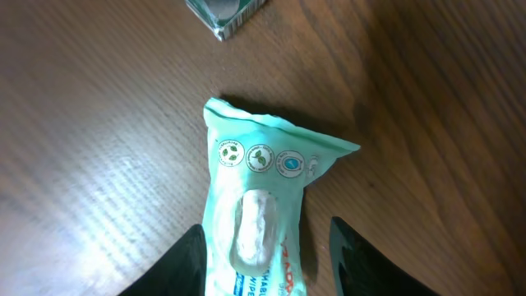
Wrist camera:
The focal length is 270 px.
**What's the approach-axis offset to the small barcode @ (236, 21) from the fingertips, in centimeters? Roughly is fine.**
8 centimeters

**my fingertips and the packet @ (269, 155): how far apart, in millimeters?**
48 millimeters

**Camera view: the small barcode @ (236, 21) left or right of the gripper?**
left

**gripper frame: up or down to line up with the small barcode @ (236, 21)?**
up

